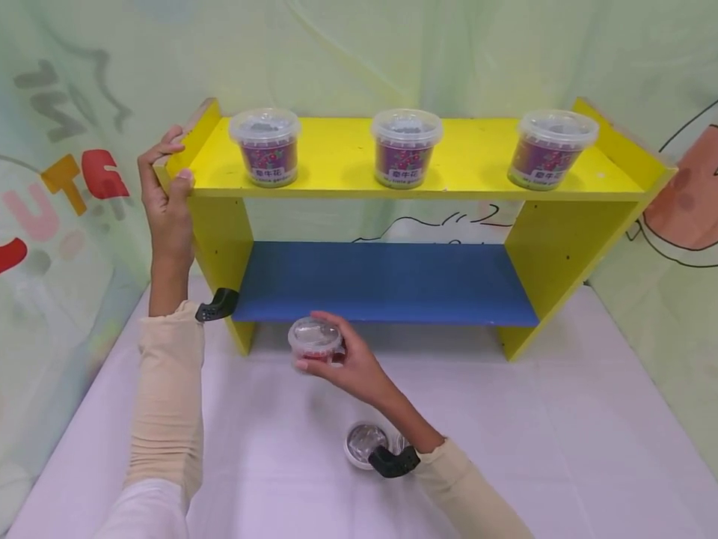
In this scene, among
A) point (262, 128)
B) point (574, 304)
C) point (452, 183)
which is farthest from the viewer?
point (574, 304)

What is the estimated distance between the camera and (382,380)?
0.431 meters

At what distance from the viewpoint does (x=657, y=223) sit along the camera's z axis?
2.235 ft

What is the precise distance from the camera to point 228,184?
1.238 ft

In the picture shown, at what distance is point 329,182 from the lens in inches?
15.00

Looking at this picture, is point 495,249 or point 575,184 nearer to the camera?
point 575,184

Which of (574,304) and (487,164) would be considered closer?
(487,164)

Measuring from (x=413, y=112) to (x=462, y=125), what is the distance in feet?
0.567

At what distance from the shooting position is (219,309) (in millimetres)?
394

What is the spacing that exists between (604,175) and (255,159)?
36.7 cm

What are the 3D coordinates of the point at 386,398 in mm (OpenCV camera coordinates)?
(31, 166, 419)

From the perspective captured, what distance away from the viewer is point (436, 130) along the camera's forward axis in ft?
1.122

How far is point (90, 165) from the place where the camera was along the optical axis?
1.858 feet

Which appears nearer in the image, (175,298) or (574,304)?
(175,298)

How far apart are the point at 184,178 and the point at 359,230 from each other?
1.334ft

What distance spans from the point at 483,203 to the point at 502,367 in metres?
0.333

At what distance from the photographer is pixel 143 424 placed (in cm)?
34.1

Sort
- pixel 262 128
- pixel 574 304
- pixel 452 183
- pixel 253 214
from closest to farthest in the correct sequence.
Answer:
pixel 262 128
pixel 452 183
pixel 253 214
pixel 574 304

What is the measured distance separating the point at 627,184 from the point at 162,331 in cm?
51.3

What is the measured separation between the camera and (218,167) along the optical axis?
1.308ft

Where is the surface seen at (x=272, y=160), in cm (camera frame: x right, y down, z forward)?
(-8.3, -11.7, 34.2)

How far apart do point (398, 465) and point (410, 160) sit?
1.214ft

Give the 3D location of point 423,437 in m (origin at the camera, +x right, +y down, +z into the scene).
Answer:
(0.072, 0.209, 0.406)
